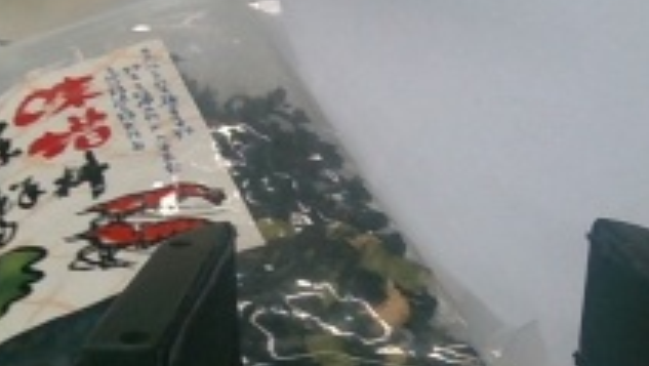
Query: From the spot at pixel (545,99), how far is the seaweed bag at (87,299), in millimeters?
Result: It's about 163 mm.
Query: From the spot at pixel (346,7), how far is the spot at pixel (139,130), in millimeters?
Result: It's about 123 mm.
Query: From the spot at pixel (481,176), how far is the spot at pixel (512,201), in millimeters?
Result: It's about 14 mm.
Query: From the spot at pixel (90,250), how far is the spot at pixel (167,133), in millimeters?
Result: It's about 49 mm.
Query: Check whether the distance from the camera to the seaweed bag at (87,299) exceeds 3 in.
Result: yes
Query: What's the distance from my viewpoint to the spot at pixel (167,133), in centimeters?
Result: I'd estimate 20.6 cm.
